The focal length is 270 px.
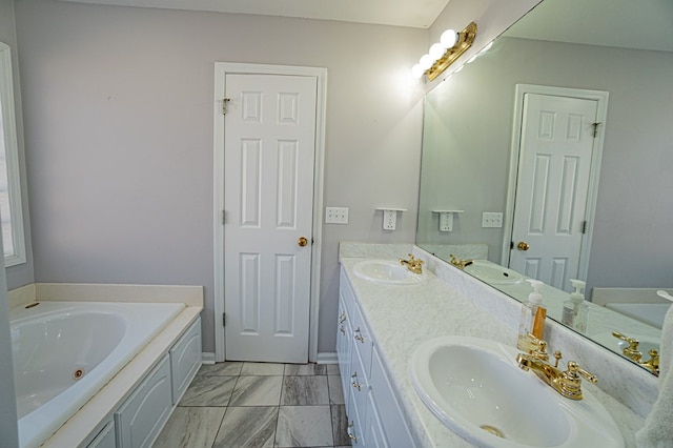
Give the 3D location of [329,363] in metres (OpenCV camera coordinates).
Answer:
(-0.05, 1.07, 2.10)

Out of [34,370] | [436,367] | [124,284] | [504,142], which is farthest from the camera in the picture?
[124,284]

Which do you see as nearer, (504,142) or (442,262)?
(504,142)

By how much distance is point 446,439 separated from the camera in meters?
0.56

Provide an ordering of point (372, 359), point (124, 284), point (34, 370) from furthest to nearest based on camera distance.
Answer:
point (124, 284)
point (34, 370)
point (372, 359)

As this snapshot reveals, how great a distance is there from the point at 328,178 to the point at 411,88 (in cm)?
87

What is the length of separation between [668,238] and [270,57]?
6.92 feet

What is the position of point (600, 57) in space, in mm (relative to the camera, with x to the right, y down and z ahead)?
(798, -503, 824)

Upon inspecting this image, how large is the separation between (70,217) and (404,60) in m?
2.59

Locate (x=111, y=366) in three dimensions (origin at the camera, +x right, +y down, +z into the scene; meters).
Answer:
(-1.05, 0.66, 1.27)

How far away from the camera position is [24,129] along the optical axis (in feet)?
5.98

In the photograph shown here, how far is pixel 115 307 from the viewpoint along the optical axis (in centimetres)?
185

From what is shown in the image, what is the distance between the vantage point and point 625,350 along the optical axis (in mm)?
701

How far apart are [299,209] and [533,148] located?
54.7 inches

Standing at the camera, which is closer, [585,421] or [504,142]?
[585,421]

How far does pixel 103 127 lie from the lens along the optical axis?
1.87 m

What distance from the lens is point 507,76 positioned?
119 cm

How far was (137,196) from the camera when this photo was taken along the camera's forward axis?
1.93m

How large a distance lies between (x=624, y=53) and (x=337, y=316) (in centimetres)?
193

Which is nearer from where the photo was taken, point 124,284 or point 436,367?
point 436,367

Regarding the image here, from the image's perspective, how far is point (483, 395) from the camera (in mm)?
828

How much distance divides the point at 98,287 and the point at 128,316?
1.49 ft

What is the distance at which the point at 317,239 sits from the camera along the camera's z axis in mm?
2002
